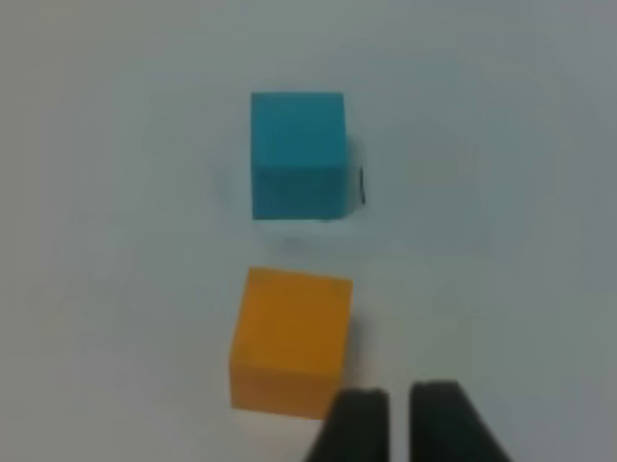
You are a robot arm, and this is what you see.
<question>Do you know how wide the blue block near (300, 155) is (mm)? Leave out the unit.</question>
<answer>40</answer>
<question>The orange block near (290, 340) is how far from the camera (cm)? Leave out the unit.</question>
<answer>35.5</answer>
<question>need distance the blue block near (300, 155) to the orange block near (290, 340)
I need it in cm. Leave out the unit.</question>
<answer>8.6</answer>
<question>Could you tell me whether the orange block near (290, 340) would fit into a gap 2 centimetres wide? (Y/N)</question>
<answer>N</answer>
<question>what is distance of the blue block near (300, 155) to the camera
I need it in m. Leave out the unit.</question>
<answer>0.407</answer>
